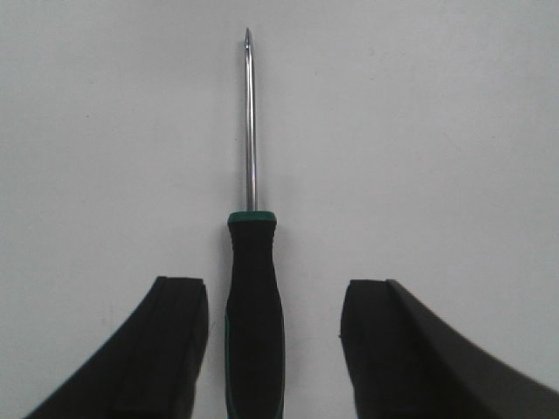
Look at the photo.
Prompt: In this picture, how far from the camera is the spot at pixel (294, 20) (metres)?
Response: 0.254 m

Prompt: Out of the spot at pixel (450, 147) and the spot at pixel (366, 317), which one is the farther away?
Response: The spot at pixel (450, 147)

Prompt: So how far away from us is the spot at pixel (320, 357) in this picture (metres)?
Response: 0.237 m

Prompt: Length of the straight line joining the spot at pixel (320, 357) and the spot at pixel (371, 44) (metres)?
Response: 0.181 m

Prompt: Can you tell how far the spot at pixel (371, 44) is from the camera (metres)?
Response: 0.256 m

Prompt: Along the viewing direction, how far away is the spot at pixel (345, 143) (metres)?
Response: 0.249 m

